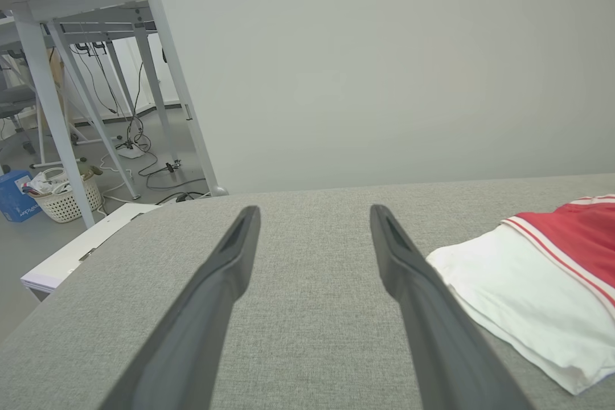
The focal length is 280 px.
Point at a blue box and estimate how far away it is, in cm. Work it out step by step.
Position in the image: (19, 206)
Edges: (4, 174), (25, 219)
Size in the image = √((25 − 4)² + (219 − 174)²) = 50 px
Real size ≈ 20.8 cm
Depth = focal length × real size / size in the image = 280 × 20.8 / 50 = 116.5 cm
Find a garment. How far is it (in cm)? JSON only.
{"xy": [555, 279], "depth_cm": 21.6}
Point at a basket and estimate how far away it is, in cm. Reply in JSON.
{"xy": [59, 205], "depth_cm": 108.9}
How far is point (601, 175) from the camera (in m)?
0.367
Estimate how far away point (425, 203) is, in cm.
33.7
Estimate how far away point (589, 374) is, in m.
0.157
